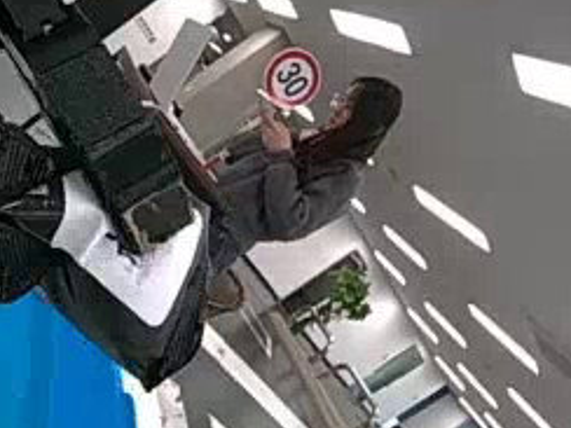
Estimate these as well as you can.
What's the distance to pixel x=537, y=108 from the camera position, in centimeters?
I'd estimate 332.9 cm.
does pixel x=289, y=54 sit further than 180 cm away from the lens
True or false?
true
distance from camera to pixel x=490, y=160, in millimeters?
Close to 4170 mm.
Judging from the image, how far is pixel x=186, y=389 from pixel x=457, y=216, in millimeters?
Straight line: 3377 mm.
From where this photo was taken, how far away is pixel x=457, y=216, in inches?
Maybe 209.5 in.
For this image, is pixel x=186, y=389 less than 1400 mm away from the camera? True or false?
false
